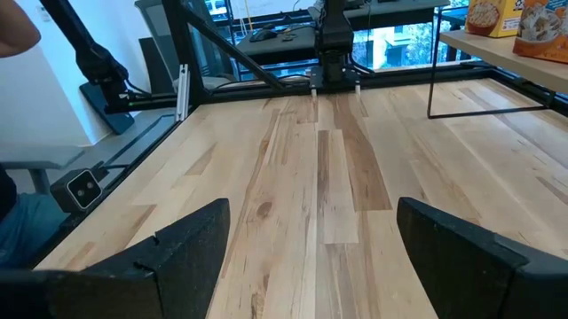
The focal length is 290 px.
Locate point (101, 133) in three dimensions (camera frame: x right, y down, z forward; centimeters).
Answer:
(-195.7, -27.2, 296.8)

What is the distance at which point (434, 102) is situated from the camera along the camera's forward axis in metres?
0.595

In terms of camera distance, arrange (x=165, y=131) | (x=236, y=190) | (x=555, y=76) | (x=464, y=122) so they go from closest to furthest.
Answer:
(x=555, y=76)
(x=236, y=190)
(x=464, y=122)
(x=165, y=131)

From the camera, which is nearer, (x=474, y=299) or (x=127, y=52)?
(x=474, y=299)

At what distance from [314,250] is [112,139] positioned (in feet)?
10.922

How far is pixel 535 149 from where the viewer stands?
0.404m

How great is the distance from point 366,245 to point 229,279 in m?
0.141

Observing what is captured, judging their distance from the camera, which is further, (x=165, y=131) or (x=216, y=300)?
(x=165, y=131)

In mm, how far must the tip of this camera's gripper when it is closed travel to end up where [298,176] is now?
309

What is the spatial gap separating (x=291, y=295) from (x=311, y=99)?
52.2 centimetres

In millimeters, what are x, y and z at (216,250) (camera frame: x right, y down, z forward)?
(-24, 29, 92)

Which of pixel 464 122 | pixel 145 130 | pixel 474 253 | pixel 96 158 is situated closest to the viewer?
pixel 474 253

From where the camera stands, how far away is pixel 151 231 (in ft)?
1.158

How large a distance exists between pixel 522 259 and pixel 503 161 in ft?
1.328

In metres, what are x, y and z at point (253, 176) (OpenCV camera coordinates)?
(-0.055, 0.026, 0.433)

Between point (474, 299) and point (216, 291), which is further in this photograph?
point (216, 291)

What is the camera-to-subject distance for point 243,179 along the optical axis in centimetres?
43.0

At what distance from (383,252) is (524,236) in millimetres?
137

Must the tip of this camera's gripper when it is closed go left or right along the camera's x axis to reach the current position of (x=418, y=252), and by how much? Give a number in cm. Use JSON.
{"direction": "right", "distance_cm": 3.0}

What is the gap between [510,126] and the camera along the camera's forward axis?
46.8 centimetres

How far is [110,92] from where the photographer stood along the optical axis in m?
0.793

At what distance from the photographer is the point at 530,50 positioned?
28.2 centimetres

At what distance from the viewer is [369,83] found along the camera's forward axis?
71.6 cm

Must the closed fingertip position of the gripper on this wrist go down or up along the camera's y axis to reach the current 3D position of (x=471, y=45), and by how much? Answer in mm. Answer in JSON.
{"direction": "up", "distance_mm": 163}

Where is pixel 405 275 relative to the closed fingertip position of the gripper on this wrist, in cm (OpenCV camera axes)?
(9.3, 8.6, 14.9)

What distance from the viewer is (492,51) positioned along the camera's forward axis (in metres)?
0.320

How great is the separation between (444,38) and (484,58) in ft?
0.424
